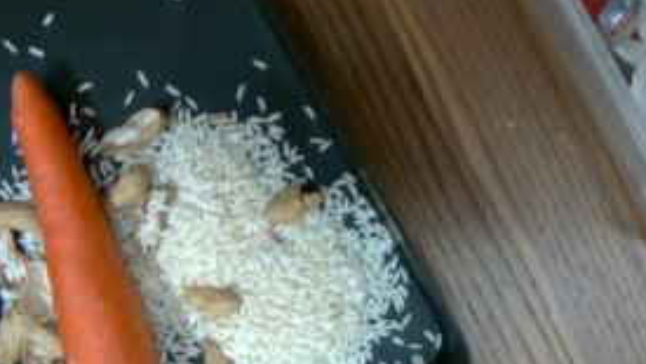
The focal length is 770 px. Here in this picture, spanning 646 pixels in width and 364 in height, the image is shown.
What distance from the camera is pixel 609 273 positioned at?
30.4cm

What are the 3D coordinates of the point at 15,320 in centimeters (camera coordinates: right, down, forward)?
(-11.6, 5.4, 32.3)

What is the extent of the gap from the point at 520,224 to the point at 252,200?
0.108 m

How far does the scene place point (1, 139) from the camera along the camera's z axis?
329 mm

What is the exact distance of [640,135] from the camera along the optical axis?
0.207 meters

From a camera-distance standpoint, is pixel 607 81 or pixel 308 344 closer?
pixel 607 81

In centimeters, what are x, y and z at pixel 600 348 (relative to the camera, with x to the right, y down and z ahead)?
(11.6, 7.1, 30.6)

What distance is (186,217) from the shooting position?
316 millimetres

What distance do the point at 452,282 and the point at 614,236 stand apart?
0.071 meters

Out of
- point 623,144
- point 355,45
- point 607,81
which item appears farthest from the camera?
point 355,45

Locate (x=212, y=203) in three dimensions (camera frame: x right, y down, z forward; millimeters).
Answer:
(-41, 8, 314)

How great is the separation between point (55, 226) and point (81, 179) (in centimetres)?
2.0

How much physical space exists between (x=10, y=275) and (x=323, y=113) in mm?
135

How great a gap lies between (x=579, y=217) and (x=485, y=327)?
60mm

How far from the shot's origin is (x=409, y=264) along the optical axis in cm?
30.8

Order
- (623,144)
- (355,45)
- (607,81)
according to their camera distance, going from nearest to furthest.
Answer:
(607,81) < (623,144) < (355,45)

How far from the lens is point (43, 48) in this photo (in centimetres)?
32.5

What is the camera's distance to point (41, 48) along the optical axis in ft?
1.065

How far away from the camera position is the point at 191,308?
31.8 centimetres

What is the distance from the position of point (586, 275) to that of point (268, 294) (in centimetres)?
12.9

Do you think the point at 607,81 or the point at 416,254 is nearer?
the point at 607,81

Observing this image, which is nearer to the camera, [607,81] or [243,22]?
[607,81]

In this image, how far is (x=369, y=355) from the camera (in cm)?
31.3
